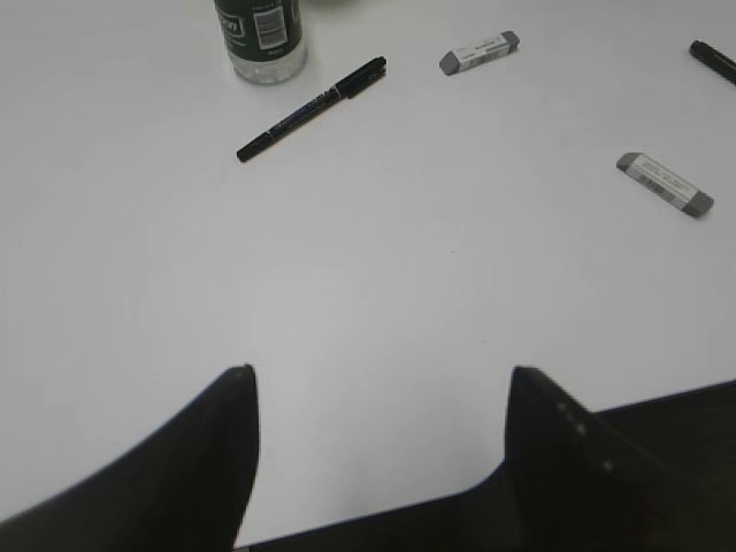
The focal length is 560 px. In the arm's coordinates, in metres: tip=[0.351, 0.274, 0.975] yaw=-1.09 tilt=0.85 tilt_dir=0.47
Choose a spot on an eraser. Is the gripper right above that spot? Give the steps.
Eraser: at (656, 177)
Where the gripper would land: (369, 493)
Offset right in the image ~ 0.196 m
Offset up in the image ~ 0.203 m
Image right, in the arm's axes = (cos(yaw), sin(yaw)) = (cos(-1.09), sin(-1.09)) = (0.462, -0.887)
Image up, in the arm's axes = (-sin(yaw), cos(yaw)) = (0.887, 0.462)
Move = offset right * image right + offset up * image up = 0.196 * (0.462, -0.887) + 0.203 * (0.887, 0.462) = (0.271, -0.080) m
New position = tip + move = (0.351, 0.274) + (0.271, -0.080) = (0.622, 0.194) m
Length of the move = sqrt(0.271**2 + (-0.080)**2) = 0.283 m
Lined up (within 0.02 m)? 0.283 >= 0.02, so no
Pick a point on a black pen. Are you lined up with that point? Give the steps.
Black pen: at (372, 71)
Where the gripper would land: (369, 493)
Offset right in the image ~ 0.000 m
Offset up in the image ~ 0.302 m
Image right, in the arm's axes = (cos(yaw), sin(yaw)) = (cos(-1.09), sin(-1.09)) = (0.462, -0.887)
Image up, in the arm's axes = (-sin(yaw), cos(yaw)) = (0.887, 0.462)
Move = offset right * image right + offset up * image up = 0.000 * (0.462, -0.887) + 0.302 * (0.887, 0.462) = (0.268, 0.140) m
New position = tip + move = (0.351, 0.274) + (0.268, 0.140) = (0.619, 0.414) m
Length of the move = sqrt(0.268**2 + 0.140**2) = 0.302 m
Lined up (within 0.02 m)? 0.302 >= 0.02, so no
